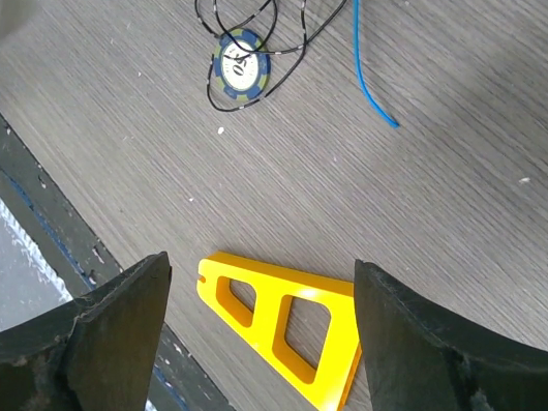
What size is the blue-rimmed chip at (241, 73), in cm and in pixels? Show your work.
Real size ~ 3.9 cm
Opposite edges: (241, 29), (241, 100)
Size in the image = 100 - 29 = 71 px
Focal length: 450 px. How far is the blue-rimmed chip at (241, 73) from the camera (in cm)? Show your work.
Distance = focal length * real size / size in the image = 450 * 3.9 / 71 = 24.7 cm
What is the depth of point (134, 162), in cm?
35.0
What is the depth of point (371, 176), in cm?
23.4
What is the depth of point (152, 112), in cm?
32.0
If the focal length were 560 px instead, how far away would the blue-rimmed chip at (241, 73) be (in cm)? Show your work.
Distance = focal length * real size / size in the image = 560 * 3.9 / 71 = 30.8 cm
